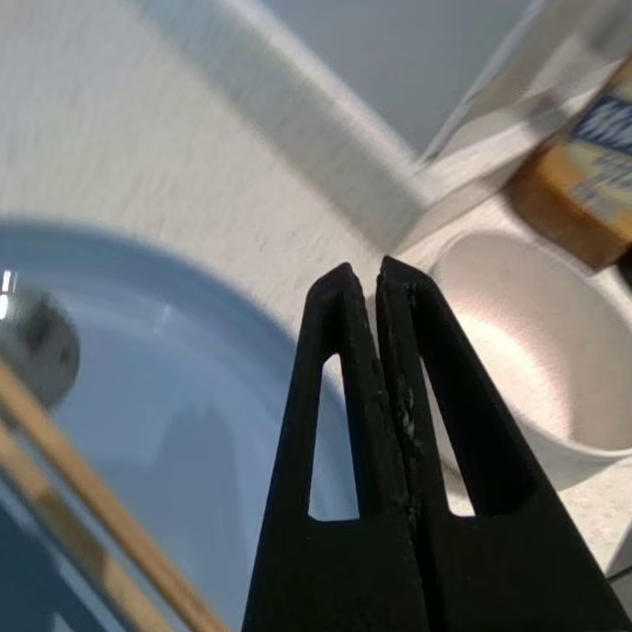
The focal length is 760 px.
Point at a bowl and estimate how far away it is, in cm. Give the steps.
Location: (558, 347)
Opposite edges: (494, 233), (622, 458)
Size in the image = sqrt((622 - 494)**2 + (458 - 233)**2) = 259 px
Physical size ~ 11.0 cm
Distance from the camera = focal length * physical size / size in the image = 760 * 11.0 / 259 = 32.3 cm
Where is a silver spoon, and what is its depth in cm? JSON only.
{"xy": [12, 317], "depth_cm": 24.6}
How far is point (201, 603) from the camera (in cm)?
20.5
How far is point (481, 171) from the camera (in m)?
0.39
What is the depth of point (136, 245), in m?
0.28
